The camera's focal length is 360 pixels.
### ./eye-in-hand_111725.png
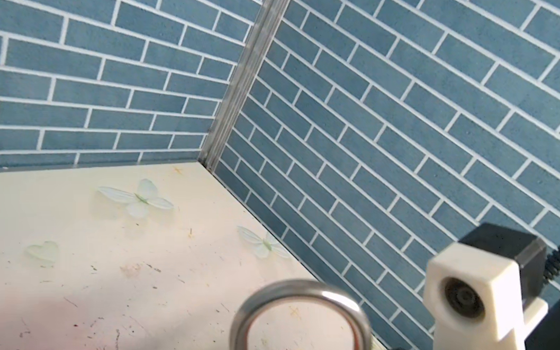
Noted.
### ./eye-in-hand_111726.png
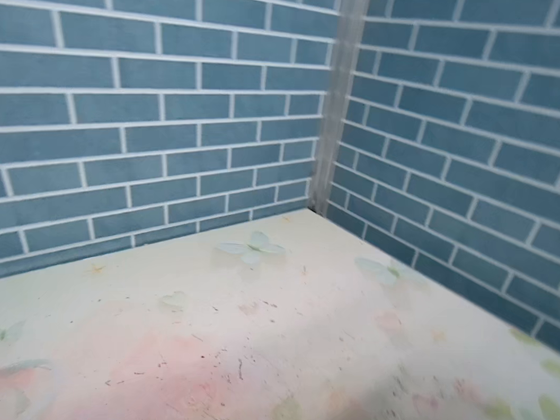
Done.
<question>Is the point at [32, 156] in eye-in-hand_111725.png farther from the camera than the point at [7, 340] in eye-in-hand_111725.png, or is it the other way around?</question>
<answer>The point at [32, 156] in eye-in-hand_111725.png</answer>
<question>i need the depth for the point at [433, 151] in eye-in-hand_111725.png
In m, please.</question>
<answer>Approx. 0.612 m</answer>
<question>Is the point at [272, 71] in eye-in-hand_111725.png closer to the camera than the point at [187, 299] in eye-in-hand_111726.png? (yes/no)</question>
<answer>No</answer>
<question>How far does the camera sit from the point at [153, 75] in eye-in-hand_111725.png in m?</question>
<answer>Approx. 0.655 m</answer>
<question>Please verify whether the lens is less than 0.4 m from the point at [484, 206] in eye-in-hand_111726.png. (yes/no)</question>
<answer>No</answer>
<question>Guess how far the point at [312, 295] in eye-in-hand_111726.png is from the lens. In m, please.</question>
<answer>Approx. 0.511 m</answer>
